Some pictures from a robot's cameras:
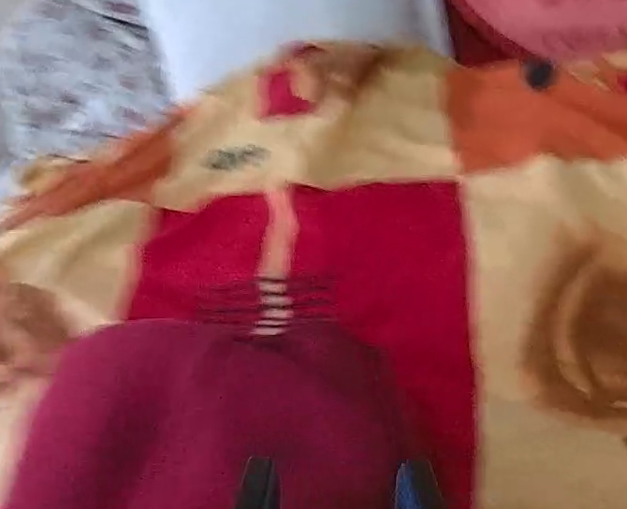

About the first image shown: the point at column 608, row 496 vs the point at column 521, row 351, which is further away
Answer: In terms of distance to the camera, between the point at column 608, row 496 and the point at column 521, row 351 the larger belongs to the point at column 521, row 351.
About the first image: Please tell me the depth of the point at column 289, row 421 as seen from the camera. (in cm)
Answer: The point at column 289, row 421 has a depth from the camera of 19.0 centimetres.
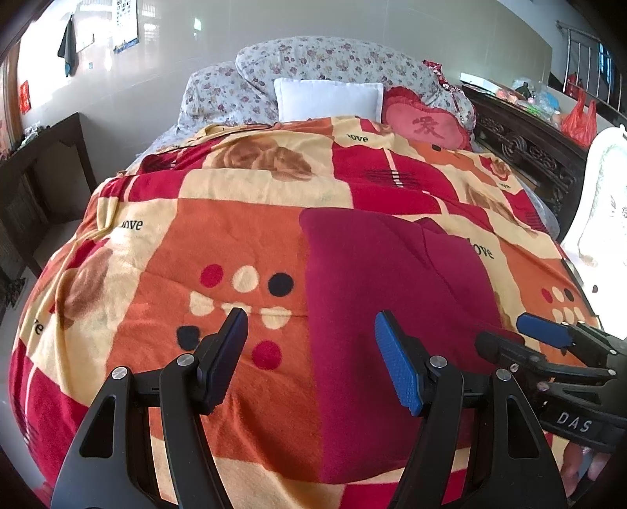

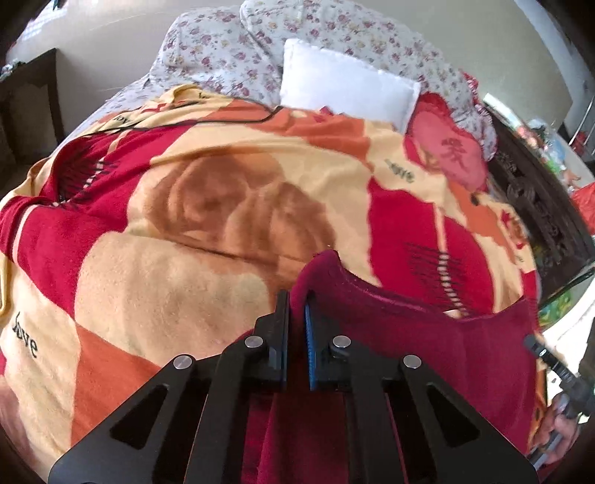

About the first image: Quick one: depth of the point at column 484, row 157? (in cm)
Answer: Seen from the camera, the point at column 484, row 157 lies at a depth of 38.0 centimetres.
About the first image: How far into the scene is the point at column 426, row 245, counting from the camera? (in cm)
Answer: The point at column 426, row 245 appears at a camera distance of 33.5 centimetres.
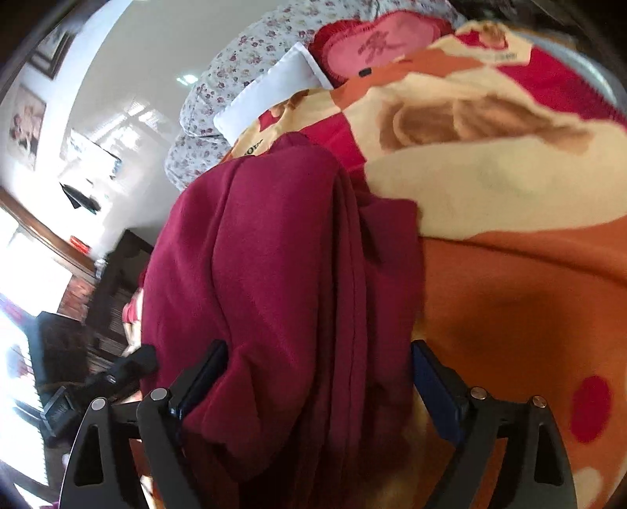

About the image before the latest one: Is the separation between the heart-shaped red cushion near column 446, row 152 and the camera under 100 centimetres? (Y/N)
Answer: Y.
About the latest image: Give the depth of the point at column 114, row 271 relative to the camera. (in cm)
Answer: The camera sees the point at column 114, row 271 at a depth of 132.4 centimetres.
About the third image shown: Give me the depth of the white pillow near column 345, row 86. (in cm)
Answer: The z-distance from the camera to the white pillow near column 345, row 86 is 46.3 centimetres.
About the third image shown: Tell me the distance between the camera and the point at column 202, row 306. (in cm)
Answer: From the look of it, the point at column 202, row 306 is 12.9 centimetres from the camera.
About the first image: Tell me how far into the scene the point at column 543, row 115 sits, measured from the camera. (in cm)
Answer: From the look of it, the point at column 543, row 115 is 37.9 centimetres from the camera.
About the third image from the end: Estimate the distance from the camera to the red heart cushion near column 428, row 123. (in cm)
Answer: The depth of the red heart cushion near column 428, row 123 is 75.8 centimetres.
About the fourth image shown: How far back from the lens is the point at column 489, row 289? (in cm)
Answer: Along the camera's viewing axis, the point at column 489, row 289 is 9.9 centimetres out.
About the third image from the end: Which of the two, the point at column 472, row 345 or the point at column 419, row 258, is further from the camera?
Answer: Of the pair the point at column 472, row 345 and the point at column 419, row 258, the one farther out is the point at column 419, row 258.
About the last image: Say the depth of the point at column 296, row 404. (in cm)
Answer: The distance from the camera to the point at column 296, row 404 comes out to 8.5 centimetres.
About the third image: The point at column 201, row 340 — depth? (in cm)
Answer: Looking through the camera, the point at column 201, row 340 is about 12.0 centimetres away.
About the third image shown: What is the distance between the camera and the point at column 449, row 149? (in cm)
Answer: The distance from the camera to the point at column 449, row 149 is 55.9 centimetres.
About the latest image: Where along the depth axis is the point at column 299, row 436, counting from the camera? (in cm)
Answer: In camera coordinates, the point at column 299, row 436 has a depth of 8.7 centimetres.
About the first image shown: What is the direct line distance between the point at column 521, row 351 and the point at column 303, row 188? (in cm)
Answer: The actual distance between the point at column 521, row 351 and the point at column 303, row 188 is close to 19.8 centimetres.
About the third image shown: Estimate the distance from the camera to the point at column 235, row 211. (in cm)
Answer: The point at column 235, row 211 lies at roughly 19.3 centimetres from the camera.
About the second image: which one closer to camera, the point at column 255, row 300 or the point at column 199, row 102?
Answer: Of the point at column 255, row 300 and the point at column 199, row 102, the camera is closer to the point at column 255, row 300.
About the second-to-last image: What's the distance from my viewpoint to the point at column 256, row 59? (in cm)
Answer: The distance from the camera to the point at column 256, row 59 comes out to 47.2 centimetres.
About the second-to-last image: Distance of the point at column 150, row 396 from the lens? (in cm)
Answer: The point at column 150, row 396 lies at roughly 4.7 centimetres from the camera.
